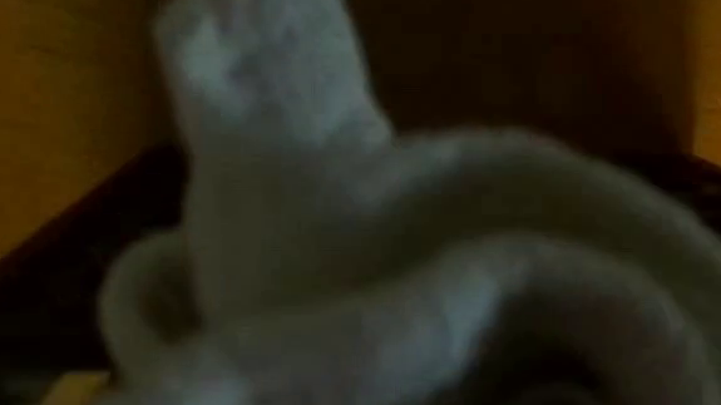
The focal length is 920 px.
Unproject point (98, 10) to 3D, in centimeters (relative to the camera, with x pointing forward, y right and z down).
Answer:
(22.1, -6.1, -4.4)

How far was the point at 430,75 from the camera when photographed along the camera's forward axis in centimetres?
22.5

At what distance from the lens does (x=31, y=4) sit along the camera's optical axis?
22.0cm

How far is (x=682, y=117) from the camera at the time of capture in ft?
0.750

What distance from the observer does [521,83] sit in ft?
0.742

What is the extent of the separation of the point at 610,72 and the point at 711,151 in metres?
0.033

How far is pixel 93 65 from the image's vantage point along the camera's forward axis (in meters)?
0.223

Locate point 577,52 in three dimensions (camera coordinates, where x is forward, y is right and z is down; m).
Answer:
(0.225, 0.052, -0.036)

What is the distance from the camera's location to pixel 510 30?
22.4cm

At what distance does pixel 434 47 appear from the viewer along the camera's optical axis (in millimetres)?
224

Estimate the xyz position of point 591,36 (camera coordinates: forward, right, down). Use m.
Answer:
(0.224, 0.055, -0.039)

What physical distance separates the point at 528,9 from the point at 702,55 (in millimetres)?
44

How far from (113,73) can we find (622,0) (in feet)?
0.400

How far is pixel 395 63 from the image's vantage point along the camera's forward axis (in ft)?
0.737

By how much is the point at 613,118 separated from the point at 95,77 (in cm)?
12.6

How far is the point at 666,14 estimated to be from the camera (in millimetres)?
223
